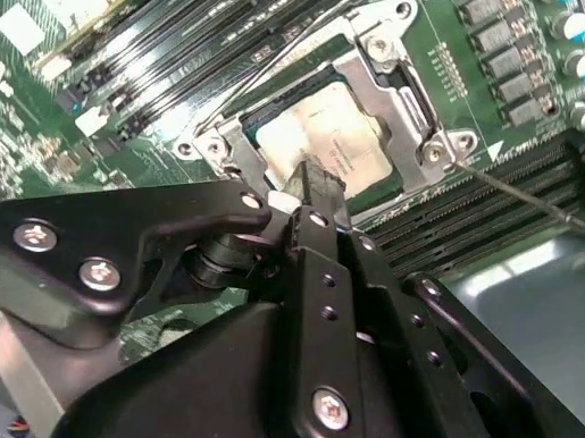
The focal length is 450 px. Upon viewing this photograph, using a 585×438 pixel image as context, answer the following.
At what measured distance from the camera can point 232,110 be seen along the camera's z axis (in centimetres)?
16.8

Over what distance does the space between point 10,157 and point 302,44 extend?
0.128 meters

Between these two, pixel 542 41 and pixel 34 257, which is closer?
pixel 34 257

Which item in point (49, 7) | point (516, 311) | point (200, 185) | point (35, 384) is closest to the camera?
point (35, 384)

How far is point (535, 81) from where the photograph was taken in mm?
165

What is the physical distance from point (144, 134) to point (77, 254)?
0.113 meters

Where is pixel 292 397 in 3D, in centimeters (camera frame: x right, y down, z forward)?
(0.0, 2.5, 6.4)

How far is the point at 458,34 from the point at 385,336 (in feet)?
0.378

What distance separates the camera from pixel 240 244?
11.1 cm

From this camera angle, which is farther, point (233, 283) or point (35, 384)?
point (233, 283)

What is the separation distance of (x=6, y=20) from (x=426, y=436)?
181 mm

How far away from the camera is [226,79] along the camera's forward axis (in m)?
0.164

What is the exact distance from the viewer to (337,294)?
0.093 m

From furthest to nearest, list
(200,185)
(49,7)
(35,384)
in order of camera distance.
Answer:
(49,7), (200,185), (35,384)

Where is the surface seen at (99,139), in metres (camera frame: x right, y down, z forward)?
(-0.069, -0.029, 0.159)

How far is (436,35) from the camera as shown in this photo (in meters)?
0.158

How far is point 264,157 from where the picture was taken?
0.174 metres

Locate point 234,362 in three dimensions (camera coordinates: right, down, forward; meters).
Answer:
(-0.010, 0.024, 0.074)

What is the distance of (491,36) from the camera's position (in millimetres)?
151

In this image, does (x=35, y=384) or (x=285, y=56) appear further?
(x=285, y=56)

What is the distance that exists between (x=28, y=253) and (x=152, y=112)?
4.43 inches

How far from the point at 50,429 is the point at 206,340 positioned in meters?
0.025

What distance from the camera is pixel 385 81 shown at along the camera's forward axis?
16.2cm
